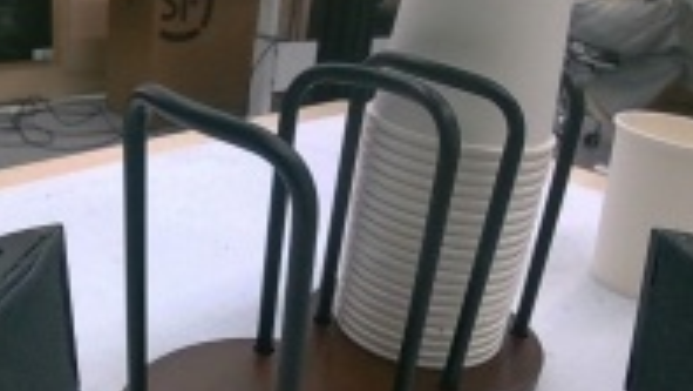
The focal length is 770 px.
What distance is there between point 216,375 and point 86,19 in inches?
113.93

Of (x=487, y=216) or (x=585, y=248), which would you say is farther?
(x=585, y=248)

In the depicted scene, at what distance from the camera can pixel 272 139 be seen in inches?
6.95

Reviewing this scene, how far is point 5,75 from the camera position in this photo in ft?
8.921

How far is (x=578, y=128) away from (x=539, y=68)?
0.052 m

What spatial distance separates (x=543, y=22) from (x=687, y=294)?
7.67 inches

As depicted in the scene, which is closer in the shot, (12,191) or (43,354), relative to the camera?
(43,354)

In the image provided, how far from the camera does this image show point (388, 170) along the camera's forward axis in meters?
0.295

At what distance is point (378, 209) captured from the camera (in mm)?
302

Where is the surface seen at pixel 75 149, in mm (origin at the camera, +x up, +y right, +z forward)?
(147, -873, 2416)

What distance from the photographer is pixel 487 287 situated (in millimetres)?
302

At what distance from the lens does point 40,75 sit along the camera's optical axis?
9.271ft

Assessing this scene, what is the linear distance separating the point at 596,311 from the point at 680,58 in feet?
10.441

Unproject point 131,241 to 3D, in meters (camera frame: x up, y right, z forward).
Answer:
(-0.014, -0.065, 0.228)

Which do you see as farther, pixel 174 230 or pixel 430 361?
pixel 174 230

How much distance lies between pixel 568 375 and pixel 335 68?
0.181 meters

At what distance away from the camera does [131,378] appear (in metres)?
0.248

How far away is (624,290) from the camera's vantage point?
43.8 cm

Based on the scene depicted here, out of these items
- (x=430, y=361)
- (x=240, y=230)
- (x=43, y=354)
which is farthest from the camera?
(x=240, y=230)

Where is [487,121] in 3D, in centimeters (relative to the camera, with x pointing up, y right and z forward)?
(2.6, 4.9, 28.0)

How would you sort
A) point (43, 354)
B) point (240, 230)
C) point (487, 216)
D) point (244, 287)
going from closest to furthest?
point (43, 354), point (487, 216), point (244, 287), point (240, 230)

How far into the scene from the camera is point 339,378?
294 millimetres

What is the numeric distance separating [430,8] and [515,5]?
0.095 feet
